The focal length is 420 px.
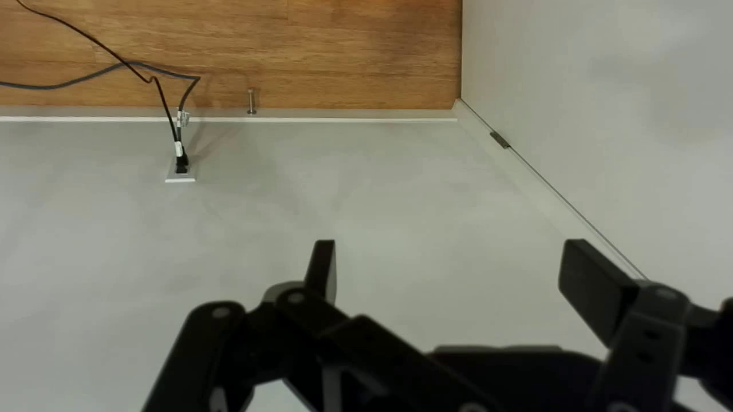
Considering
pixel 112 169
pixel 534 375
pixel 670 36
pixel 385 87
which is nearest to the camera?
pixel 534 375

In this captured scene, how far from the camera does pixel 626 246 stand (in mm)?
781

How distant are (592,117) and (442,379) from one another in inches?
35.56

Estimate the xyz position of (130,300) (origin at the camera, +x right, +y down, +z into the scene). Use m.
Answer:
(-0.403, 0.157, 0.715)

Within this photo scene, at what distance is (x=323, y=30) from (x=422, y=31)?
0.314 m

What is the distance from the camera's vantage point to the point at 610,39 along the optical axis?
781 mm

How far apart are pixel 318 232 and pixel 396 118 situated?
0.624m

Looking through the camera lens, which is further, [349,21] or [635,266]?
[349,21]

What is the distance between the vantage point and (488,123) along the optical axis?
126.6 centimetres

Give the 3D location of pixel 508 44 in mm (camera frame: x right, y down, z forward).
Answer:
(376, -433, 1117)

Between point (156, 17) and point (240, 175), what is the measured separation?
20.86 inches

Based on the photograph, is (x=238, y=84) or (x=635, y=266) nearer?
(x=635, y=266)

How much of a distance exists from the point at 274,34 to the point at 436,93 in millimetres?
564

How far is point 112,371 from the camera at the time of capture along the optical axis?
0.613 meters

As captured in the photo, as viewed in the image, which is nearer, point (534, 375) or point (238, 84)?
point (534, 375)

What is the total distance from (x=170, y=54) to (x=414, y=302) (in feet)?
3.325

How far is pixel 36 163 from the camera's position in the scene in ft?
3.337

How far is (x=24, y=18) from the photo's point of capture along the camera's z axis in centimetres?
109.8

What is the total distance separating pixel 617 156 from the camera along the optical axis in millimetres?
783

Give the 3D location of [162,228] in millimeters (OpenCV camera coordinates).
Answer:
(-422, 43, 865)

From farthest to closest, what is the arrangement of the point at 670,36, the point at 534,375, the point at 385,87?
the point at 385,87, the point at 670,36, the point at 534,375

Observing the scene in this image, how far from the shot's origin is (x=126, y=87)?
1241 mm

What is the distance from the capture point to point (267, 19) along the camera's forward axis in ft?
3.981
